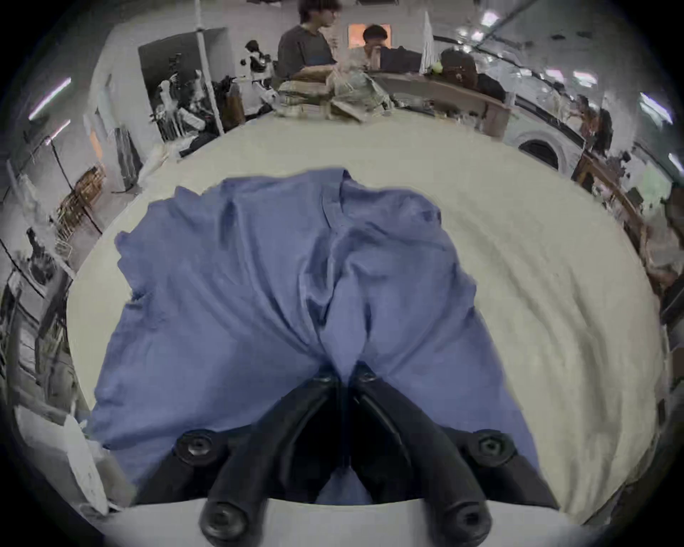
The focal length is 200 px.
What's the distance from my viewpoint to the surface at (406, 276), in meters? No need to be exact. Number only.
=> 0.13
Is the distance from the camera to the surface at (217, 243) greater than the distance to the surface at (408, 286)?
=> Yes.
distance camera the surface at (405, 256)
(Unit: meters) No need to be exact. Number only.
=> 0.14
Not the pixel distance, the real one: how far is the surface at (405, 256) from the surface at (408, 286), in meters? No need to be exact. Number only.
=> 0.02
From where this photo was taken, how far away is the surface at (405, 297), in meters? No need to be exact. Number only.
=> 0.12
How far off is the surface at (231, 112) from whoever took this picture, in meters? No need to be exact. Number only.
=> 2.75
